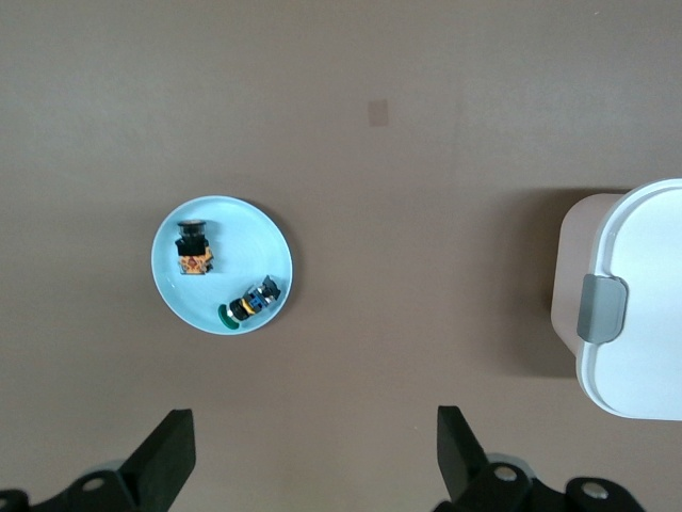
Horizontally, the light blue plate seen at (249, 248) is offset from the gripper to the left.
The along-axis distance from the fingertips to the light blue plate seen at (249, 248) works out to 15.0 inches.
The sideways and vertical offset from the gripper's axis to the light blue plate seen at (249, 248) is 4.5 inches left and 1.8 inches up.
